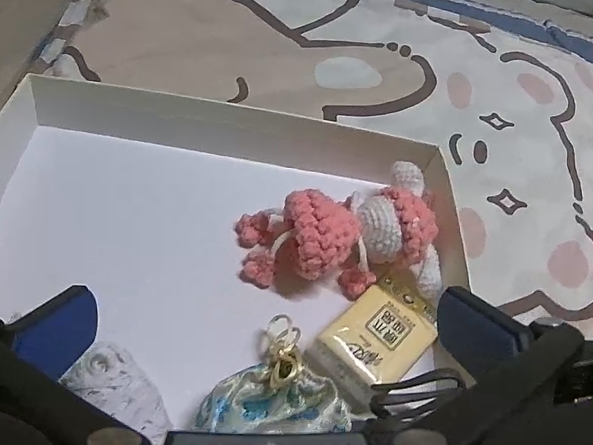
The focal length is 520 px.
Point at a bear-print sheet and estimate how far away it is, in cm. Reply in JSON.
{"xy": [528, 119], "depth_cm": 47.2}
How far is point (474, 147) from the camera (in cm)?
43.4
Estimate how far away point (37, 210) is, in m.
0.330
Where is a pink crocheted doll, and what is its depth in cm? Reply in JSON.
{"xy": [316, 232], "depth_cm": 30.0}
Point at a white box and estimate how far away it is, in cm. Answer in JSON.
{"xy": [120, 191], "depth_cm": 35.3}
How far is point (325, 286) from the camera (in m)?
0.330
